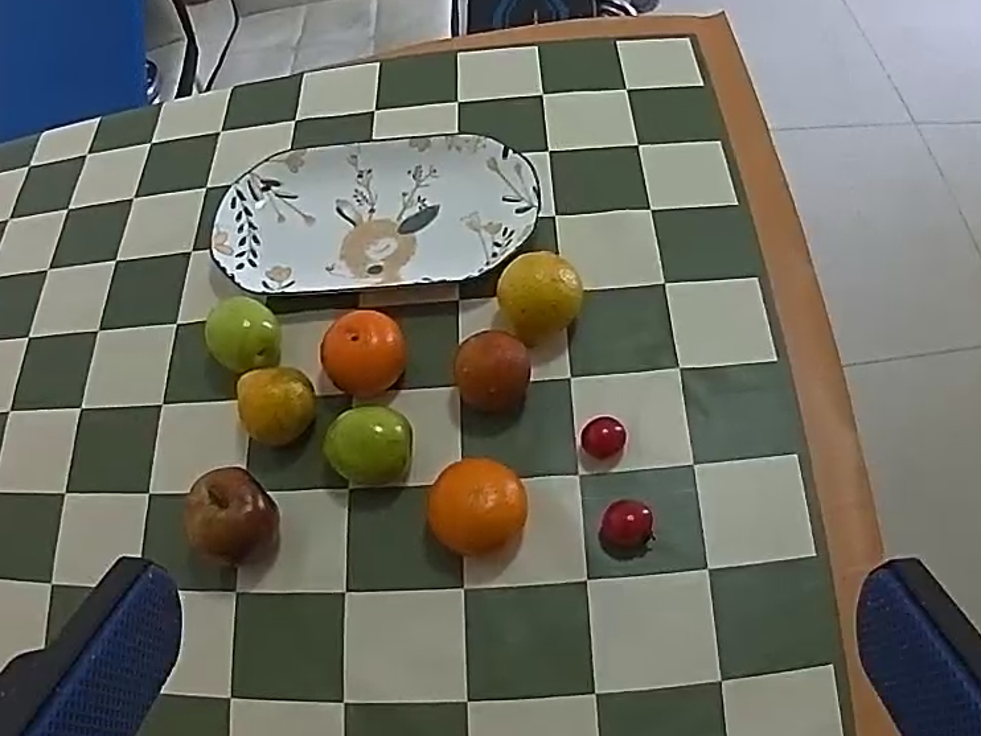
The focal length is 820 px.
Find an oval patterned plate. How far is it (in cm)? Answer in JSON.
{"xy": [417, 212], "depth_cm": 67.0}
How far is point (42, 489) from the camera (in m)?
0.566
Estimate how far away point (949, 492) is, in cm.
123.1
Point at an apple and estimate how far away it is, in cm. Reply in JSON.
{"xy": [233, 515], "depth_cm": 49.2}
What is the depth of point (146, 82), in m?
1.180
